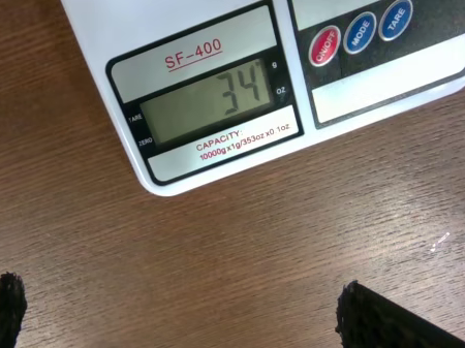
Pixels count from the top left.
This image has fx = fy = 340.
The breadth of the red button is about 0.4 inches.
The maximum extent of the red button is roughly 0.7 inches.
